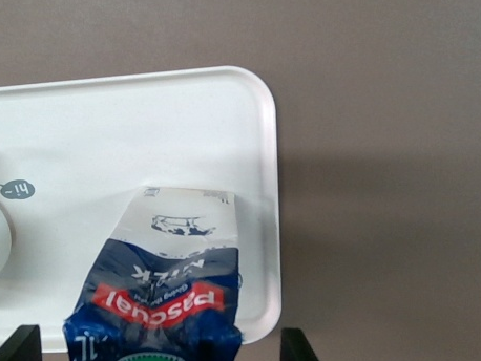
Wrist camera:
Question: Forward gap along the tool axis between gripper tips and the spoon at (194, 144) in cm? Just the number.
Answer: not found

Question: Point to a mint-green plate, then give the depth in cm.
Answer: mint-green plate not visible

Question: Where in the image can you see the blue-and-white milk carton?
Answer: (163, 283)

